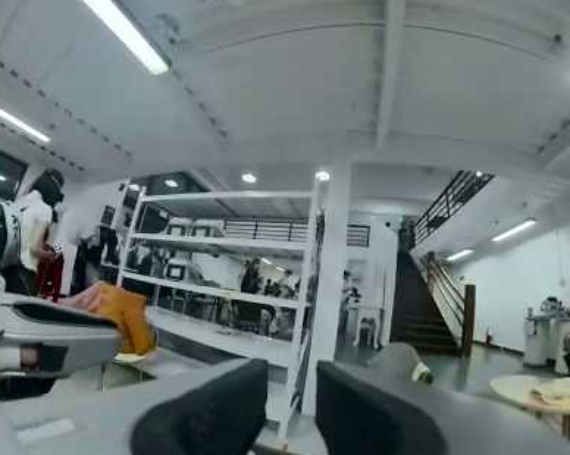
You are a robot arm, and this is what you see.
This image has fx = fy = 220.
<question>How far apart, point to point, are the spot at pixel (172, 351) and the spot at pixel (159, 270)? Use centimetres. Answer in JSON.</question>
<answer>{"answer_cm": 98.8}</answer>
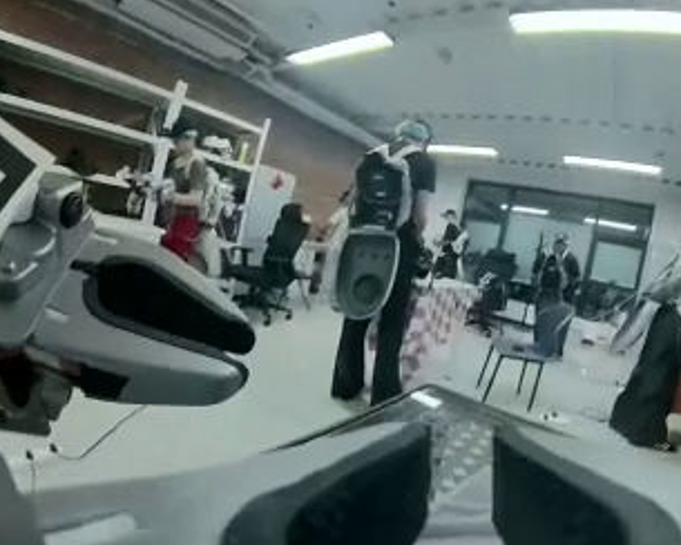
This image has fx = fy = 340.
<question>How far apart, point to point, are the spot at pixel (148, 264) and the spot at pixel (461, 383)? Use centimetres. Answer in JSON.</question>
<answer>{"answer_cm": 273.8}</answer>
